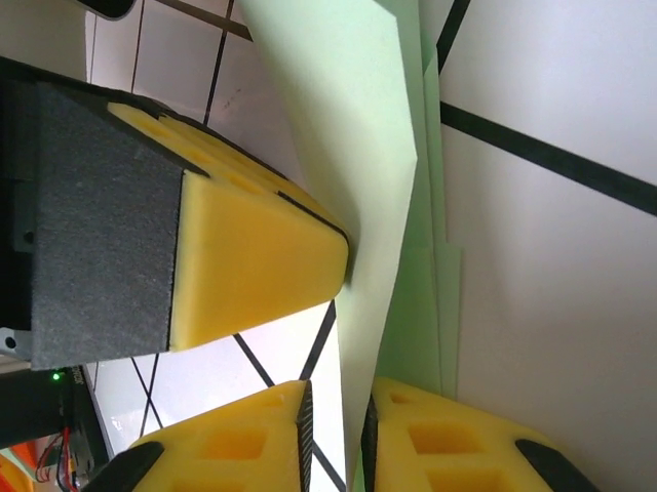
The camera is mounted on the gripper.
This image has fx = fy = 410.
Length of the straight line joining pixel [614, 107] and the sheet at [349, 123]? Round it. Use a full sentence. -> Between pixel [614, 107] and the sheet at [349, 123], the distance is 5 centimetres.
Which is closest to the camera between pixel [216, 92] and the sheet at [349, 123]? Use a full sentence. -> Between the sheet at [349, 123] and pixel [216, 92], the nearer to the camera turns out to be the sheet at [349, 123].
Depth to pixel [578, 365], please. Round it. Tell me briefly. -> Pixel [578, 365] lies at roughly 7 centimetres from the camera.
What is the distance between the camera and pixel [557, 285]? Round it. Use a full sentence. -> Seen from the camera, pixel [557, 285] lies at a depth of 7 centimetres.
